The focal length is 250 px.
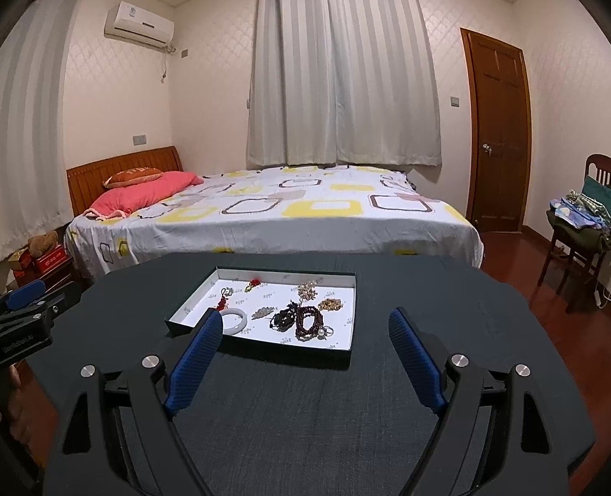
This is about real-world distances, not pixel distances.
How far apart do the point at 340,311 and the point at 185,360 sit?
1.251 ft

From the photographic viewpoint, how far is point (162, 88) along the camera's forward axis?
1757 mm

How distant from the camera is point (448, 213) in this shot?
72.2cm

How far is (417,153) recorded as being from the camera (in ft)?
5.805

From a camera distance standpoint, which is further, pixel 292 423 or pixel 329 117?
pixel 329 117

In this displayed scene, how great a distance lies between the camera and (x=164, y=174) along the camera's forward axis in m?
1.536

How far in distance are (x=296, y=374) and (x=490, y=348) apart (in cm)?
31.8

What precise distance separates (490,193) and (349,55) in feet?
5.801

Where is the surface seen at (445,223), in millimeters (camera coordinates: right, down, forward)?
(417, -72, 641)

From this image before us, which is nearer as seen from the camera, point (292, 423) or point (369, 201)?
point (292, 423)

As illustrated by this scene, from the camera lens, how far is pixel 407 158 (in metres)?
1.797

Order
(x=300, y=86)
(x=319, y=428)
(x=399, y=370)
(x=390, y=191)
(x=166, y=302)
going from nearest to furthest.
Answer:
(x=319, y=428)
(x=399, y=370)
(x=166, y=302)
(x=390, y=191)
(x=300, y=86)

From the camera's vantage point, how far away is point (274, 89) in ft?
5.698

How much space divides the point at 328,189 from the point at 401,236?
0.517 m

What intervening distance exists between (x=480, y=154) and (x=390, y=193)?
149.5 cm

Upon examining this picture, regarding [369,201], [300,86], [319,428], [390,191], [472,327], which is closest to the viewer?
[319,428]

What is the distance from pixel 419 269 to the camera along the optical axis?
1.832ft

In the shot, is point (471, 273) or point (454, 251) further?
point (454, 251)

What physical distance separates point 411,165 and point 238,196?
1491 mm

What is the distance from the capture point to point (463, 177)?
5.981ft

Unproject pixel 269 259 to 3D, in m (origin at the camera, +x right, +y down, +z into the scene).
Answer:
(-0.101, 0.033, 0.685)

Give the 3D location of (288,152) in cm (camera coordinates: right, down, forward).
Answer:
(-14.6, -79.5, 193.5)

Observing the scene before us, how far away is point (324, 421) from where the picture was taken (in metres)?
0.241
